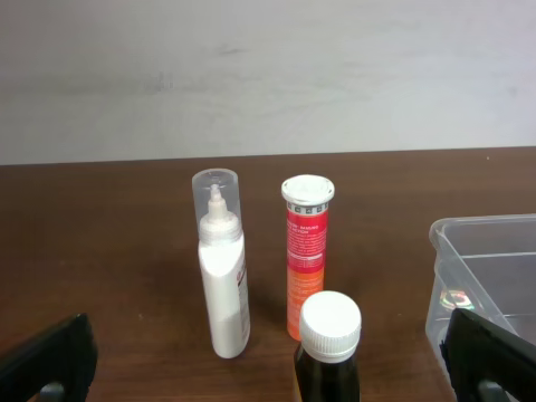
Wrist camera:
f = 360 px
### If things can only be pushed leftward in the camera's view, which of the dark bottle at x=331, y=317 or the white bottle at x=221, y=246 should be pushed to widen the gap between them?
The white bottle

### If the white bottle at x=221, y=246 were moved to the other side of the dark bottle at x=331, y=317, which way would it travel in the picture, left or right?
Right

